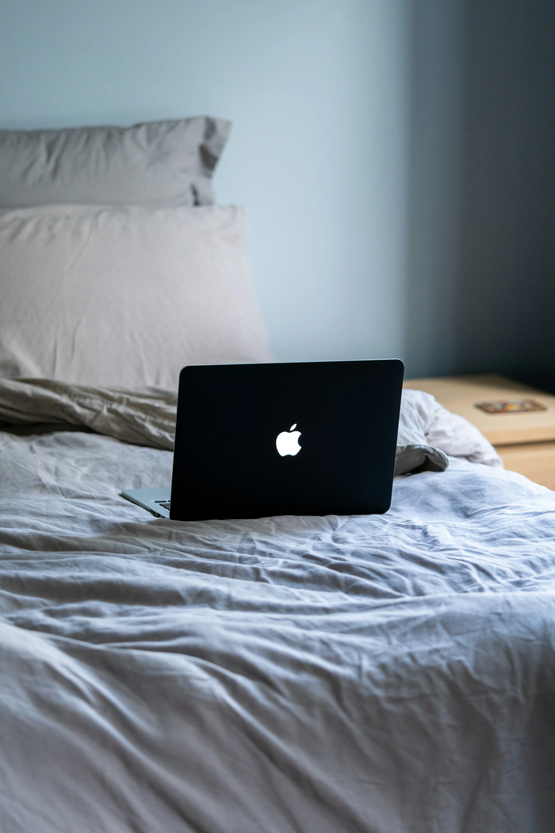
Say how far the laptop at (x=282, y=441) is from the spot at pixel (x=104, y=349).
a: 0.41 metres
b: 0.75 metres

b

Say how far the spot at pixel (x=57, y=624) is from the spot at pixel (x=107, y=461).
a: 0.61 metres
b: 1.20 metres

a

Report the depth value at the laptop at (x=282, y=441).
a: 1.79 metres
b: 2.79 metres
c: 1.15 metres

a

